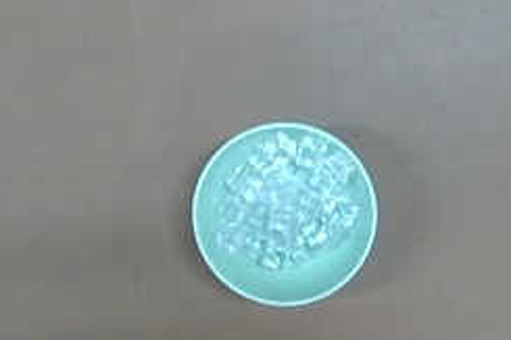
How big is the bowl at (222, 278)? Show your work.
True size ~ 13.8 cm
Opposite edges: (190, 215), (378, 215)
Size in pixels = 378 - 190 = 188 px
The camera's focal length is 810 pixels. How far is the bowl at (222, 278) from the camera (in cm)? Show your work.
Distance from the camera = focal length * true size / size in pixels = 810 * 13.8 / 188 = 59.5 cm
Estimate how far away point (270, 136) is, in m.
0.600
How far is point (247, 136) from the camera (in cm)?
58.8
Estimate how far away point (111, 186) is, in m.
0.637
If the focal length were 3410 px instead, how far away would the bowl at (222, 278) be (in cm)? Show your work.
Distance from the camera = focal length * true size / size in pixels = 3410 * 13.8 / 188 = 250.3 cm
